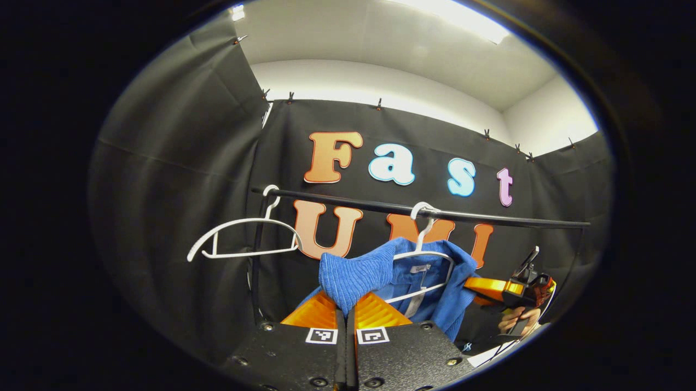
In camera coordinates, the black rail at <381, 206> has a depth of 0.291 m.
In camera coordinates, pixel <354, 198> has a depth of 0.778 m.
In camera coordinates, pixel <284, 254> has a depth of 0.799 m.
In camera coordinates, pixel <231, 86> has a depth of 0.469 m.
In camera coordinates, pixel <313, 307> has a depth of 0.090 m.
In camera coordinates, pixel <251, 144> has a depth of 0.819 m.
